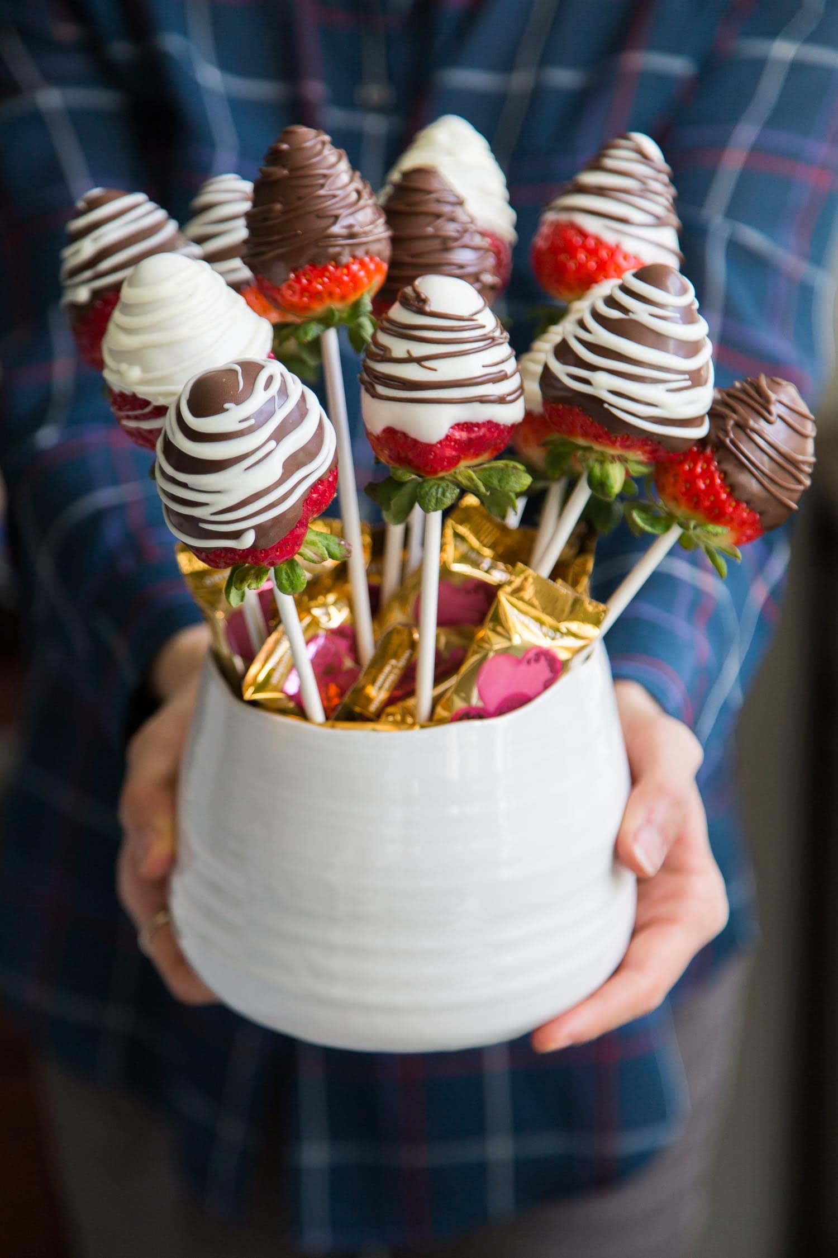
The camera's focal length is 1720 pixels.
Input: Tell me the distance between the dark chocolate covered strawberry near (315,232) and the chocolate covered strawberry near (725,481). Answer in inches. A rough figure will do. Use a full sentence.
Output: Measured point to point, the dark chocolate covered strawberry near (315,232) and the chocolate covered strawberry near (725,481) are 6 inches apart.
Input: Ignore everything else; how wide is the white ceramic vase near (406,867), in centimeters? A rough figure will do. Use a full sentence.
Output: The width across the white ceramic vase near (406,867) works out to 14 centimeters.
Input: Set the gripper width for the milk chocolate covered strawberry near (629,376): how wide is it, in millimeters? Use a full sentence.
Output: The real width of the milk chocolate covered strawberry near (629,376) is roughly 49 millimeters.
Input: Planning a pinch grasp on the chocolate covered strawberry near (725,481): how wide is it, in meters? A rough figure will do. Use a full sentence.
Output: The width across the chocolate covered strawberry near (725,481) works out to 0.04 meters.
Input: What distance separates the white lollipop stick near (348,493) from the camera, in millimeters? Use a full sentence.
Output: Measured from the camera, the white lollipop stick near (348,493) is 566 millimeters away.
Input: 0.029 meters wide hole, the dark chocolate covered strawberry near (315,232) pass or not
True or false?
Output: false
